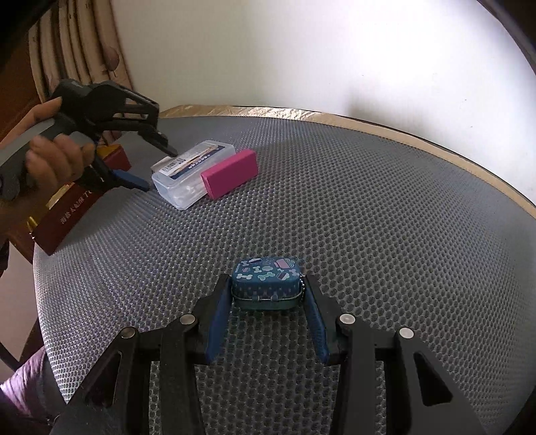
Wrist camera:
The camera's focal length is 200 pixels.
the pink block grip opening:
3 cm
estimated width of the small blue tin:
4 cm
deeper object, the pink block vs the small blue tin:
The pink block
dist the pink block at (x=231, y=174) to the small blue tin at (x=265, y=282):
14 cm
